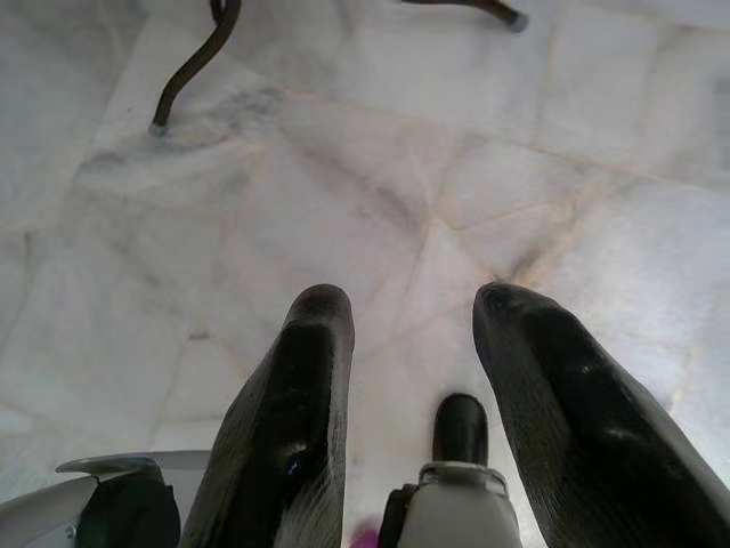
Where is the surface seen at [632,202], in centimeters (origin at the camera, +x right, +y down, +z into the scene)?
(38.9, -10.1, 65.9)

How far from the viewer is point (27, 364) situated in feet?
2.62

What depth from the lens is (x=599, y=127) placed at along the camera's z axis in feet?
2.25

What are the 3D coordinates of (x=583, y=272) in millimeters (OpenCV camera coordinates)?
(314, 0, 652)

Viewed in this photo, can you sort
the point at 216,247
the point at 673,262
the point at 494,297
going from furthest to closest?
the point at 216,247 → the point at 673,262 → the point at 494,297

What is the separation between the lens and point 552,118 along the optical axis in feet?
2.31

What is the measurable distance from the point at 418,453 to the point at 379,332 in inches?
7.01

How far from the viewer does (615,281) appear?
64.3 cm

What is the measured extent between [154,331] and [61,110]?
0.50 m

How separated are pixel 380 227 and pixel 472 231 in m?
0.14

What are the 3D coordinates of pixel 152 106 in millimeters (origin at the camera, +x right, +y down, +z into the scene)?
(-393, -310, 855)

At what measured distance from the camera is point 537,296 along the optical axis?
8.6 cm

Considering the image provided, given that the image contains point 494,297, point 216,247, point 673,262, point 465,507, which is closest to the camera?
point 494,297

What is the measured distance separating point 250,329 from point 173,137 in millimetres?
389

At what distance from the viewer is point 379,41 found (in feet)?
2.62

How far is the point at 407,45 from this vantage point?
0.78 m

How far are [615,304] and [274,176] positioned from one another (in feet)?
1.82

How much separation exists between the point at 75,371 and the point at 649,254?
3.015 ft

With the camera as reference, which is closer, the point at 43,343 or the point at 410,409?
the point at 410,409

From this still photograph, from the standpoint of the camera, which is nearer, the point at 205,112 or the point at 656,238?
the point at 656,238

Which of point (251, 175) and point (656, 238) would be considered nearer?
point (656, 238)

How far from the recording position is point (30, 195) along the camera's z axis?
2.856 ft

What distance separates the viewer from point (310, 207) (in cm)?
74.2
